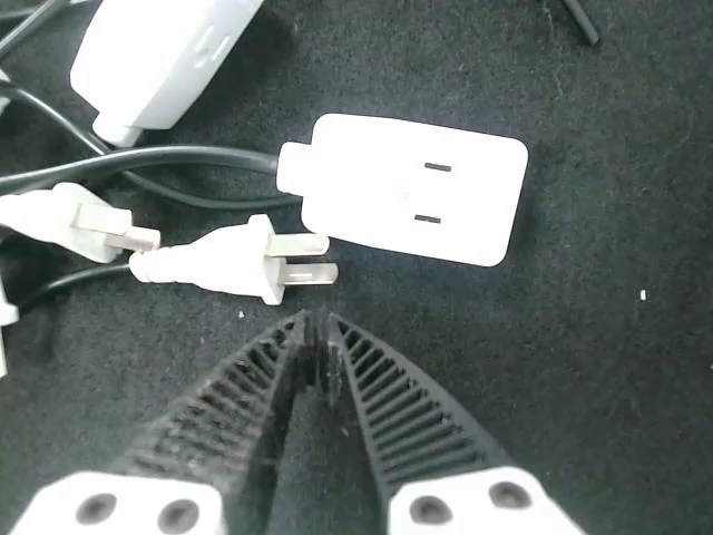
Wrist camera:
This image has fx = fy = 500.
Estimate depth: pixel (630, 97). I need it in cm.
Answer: 13.4
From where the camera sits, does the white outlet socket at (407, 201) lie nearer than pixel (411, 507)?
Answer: No.
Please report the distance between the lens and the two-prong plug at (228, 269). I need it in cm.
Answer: 12.1
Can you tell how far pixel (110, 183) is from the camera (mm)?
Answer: 141
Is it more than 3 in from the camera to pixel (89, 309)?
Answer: Yes.
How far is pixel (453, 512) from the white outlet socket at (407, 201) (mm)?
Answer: 65
